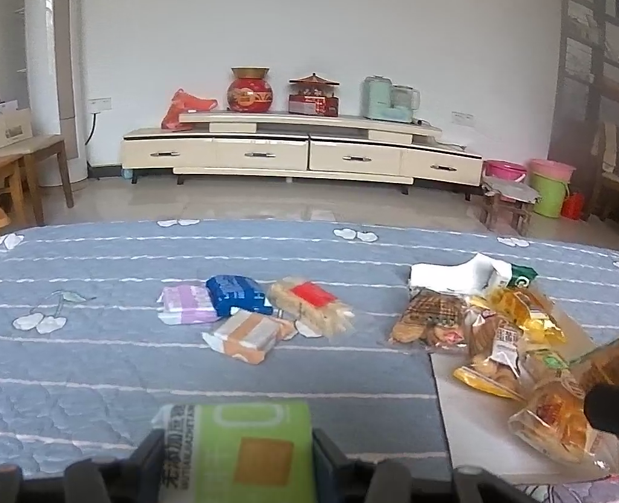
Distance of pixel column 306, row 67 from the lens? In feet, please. 8.5 ft
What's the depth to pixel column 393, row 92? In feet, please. 8.6 ft
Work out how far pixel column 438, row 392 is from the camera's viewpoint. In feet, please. 1.1 ft
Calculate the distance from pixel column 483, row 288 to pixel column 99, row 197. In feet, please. 7.5 ft
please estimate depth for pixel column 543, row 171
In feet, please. 8.8 ft
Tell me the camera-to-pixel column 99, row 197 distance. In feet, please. 7.7 ft
